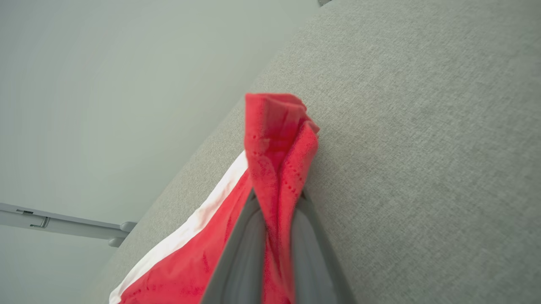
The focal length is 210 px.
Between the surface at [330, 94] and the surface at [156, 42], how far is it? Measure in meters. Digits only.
0.425
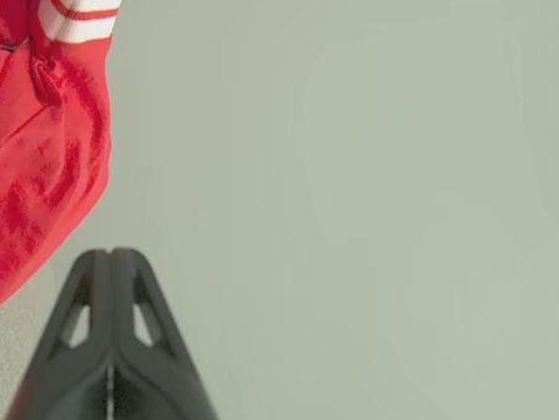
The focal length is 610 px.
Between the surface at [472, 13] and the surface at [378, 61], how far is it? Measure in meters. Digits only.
0.101
